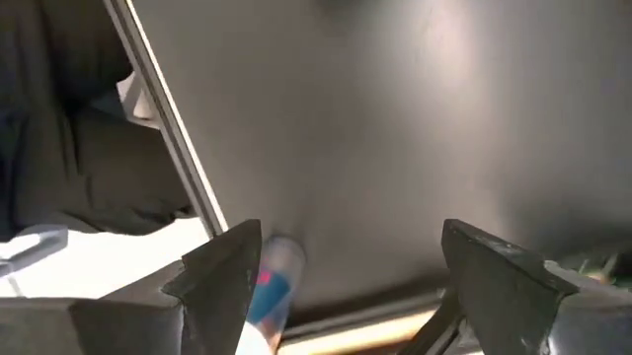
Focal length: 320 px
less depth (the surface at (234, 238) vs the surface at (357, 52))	surface at (234, 238)
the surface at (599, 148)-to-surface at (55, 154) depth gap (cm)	15.6
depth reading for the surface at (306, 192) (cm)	32.0
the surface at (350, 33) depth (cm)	28.2
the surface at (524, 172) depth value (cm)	28.3
